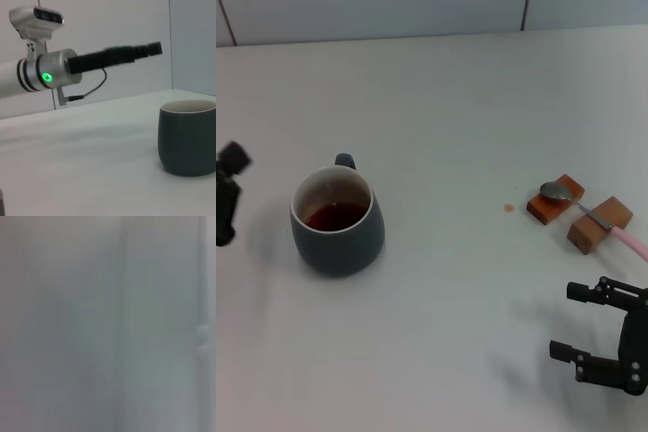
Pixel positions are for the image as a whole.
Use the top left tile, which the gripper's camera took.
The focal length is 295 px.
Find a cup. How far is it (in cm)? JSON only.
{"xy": [194, 138], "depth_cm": 38.3}
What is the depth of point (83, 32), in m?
0.88
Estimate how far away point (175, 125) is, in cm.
38.9
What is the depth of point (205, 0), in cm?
85.5
